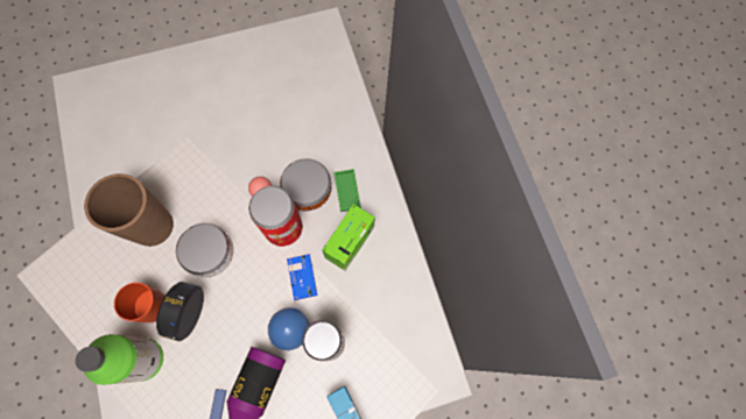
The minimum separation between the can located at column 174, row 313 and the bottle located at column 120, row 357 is 2.0 centimeters.
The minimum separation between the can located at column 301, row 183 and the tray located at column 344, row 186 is 0.6 centimeters.
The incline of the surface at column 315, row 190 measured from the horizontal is 0°.
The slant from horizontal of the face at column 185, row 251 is 0°.
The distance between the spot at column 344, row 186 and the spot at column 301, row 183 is 7.7 centimeters.
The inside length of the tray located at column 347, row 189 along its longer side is 6.4 centimeters.
